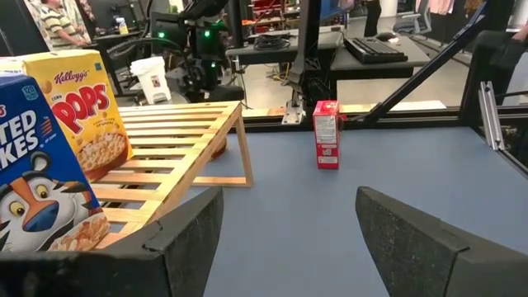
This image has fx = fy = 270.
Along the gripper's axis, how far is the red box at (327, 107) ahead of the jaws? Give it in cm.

39.8 cm

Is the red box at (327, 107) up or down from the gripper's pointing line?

Down

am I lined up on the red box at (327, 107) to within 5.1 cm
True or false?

False

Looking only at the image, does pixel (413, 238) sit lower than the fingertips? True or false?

True

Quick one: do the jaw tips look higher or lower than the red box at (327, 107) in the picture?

Lower

